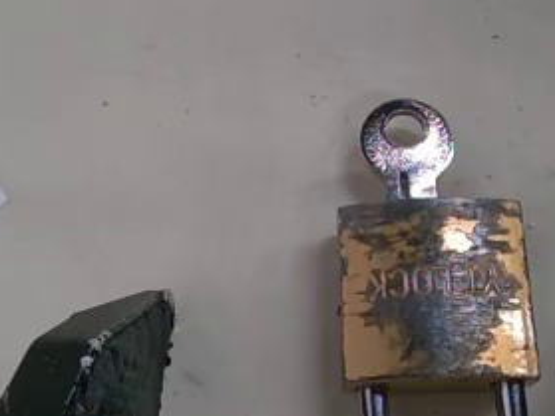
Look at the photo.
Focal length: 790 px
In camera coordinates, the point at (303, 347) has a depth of 104 mm.
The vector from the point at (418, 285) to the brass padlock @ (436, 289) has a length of 2 mm.
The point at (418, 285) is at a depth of 94 mm.
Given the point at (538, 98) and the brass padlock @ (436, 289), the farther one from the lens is the point at (538, 98).
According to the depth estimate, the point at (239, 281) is 109 mm from the camera.
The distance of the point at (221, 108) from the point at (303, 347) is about 39 mm.
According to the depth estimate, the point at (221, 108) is 120 mm from the camera.
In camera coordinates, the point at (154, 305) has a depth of 102 mm.
